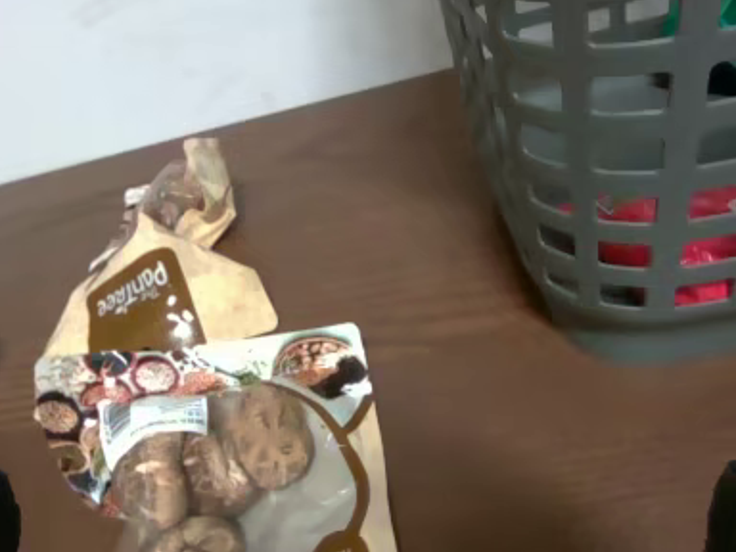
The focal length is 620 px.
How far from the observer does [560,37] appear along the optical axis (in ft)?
0.59

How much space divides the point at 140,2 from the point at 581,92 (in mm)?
478

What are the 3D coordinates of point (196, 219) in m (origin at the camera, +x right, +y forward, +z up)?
(-0.121, 0.430, 0.040)

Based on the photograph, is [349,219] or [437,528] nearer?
[437,528]

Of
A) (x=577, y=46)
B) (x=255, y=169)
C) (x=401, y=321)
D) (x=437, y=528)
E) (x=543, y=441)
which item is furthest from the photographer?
(x=255, y=169)

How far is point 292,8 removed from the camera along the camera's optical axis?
56.0 cm

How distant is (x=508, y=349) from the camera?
32.2 cm

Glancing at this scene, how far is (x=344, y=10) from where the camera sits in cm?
56.7

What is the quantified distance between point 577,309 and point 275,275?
7.80 inches

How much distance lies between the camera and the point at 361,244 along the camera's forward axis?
1.367 ft

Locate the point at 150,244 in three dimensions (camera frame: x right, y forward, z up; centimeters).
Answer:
(-13.2, 36.8, 1.9)

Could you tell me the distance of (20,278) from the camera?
472 mm

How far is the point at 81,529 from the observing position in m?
0.28

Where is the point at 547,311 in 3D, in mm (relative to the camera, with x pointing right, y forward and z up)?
(93, 337, -19)

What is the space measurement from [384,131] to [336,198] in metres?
0.10

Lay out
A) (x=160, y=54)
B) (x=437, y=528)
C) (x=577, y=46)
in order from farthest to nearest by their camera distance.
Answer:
1. (x=160, y=54)
2. (x=437, y=528)
3. (x=577, y=46)

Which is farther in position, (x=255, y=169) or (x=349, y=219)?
(x=255, y=169)

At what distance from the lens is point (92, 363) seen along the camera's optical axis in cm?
27.5

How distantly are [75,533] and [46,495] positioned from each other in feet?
0.11

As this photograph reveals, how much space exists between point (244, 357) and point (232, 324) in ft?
0.17

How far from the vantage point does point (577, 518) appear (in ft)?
0.81

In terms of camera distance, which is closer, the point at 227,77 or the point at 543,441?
the point at 543,441

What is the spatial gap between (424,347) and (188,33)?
0.40m
